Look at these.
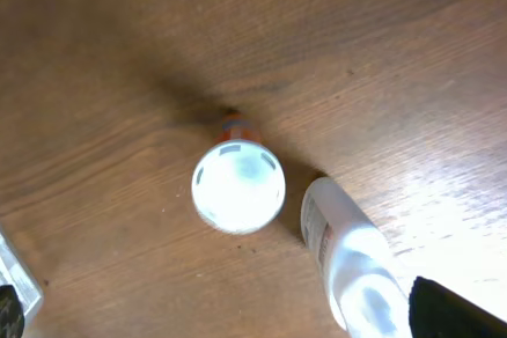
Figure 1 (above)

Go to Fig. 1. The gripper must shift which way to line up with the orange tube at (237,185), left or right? right
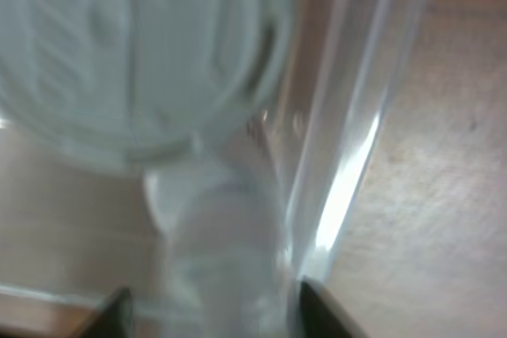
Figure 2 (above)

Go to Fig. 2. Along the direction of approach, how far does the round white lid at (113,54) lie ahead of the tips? 11.9 cm
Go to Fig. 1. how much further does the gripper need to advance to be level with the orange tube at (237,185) 5.0 cm
